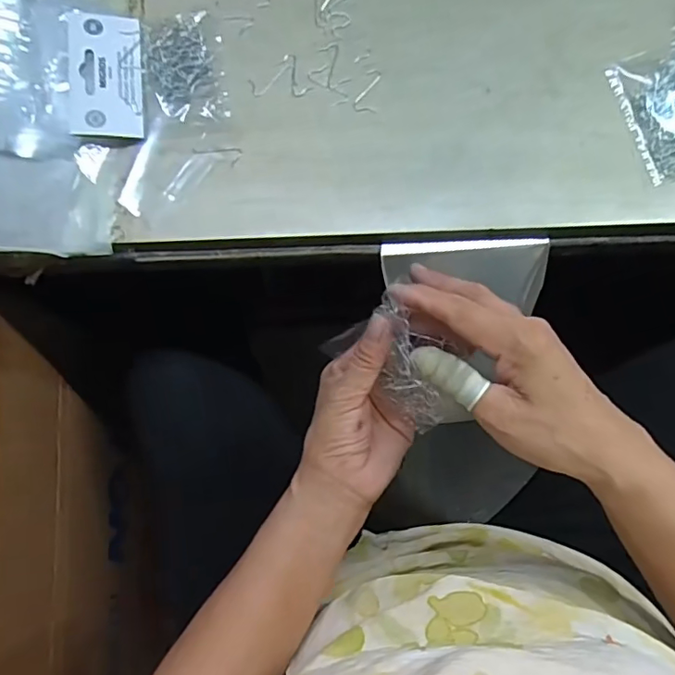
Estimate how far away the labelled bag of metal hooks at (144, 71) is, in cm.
39.1
